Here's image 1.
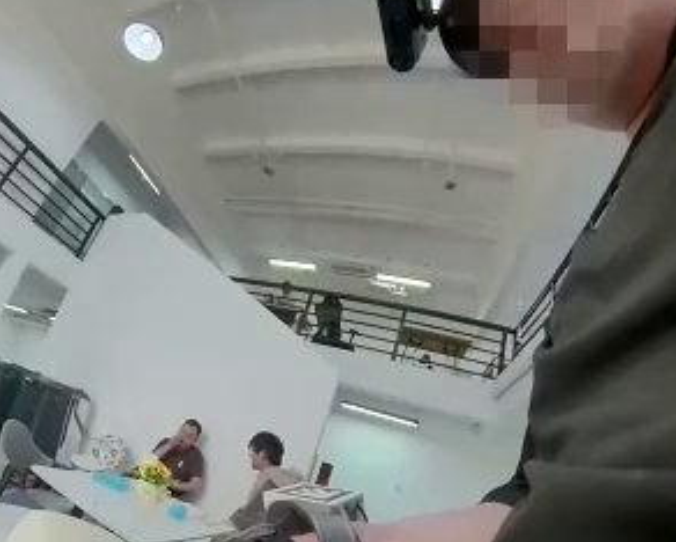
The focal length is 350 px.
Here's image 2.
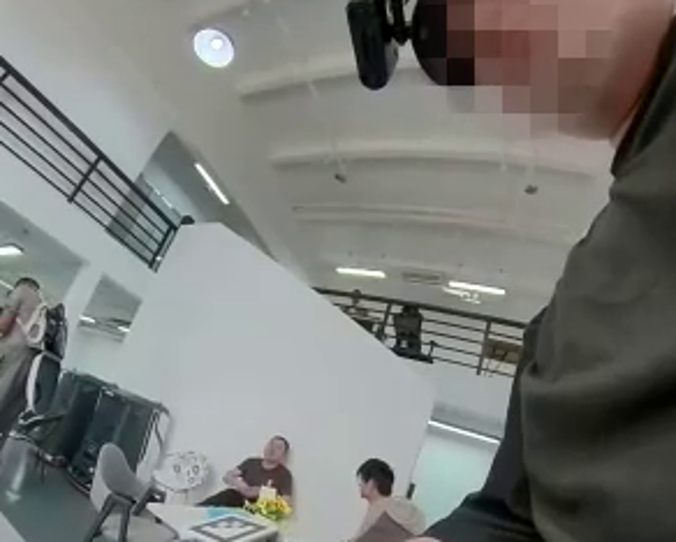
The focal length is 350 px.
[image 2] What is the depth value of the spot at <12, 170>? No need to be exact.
2.8 m

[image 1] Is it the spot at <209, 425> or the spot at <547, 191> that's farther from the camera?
the spot at <547, 191>

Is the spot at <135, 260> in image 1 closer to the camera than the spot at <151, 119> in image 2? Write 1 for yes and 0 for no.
1

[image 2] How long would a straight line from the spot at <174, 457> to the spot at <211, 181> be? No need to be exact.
4.4 m

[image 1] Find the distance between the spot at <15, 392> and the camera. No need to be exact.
2.3 m

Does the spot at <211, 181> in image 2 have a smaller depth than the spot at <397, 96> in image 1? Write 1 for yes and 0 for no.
0

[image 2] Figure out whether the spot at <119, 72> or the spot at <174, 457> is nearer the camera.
the spot at <174, 457>

